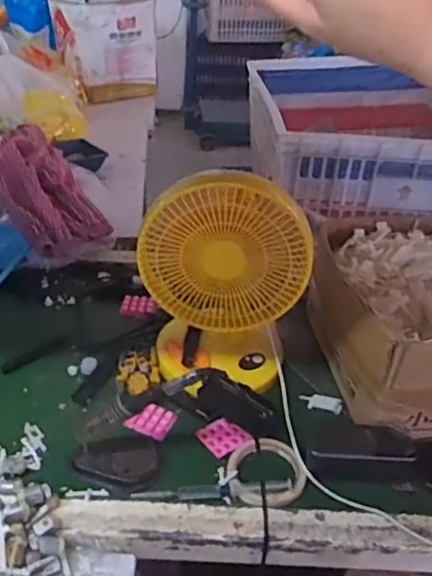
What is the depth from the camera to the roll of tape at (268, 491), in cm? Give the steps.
Edges: (224, 474), (306, 474)
Real size across the view ~ 10.3 cm
Size in the image = 306 - 224 = 82 px
Focal length ~ 580 px
Distance from the camera = focal length * real size / size in the image = 580 * 10.3 / 82 = 72.9 cm
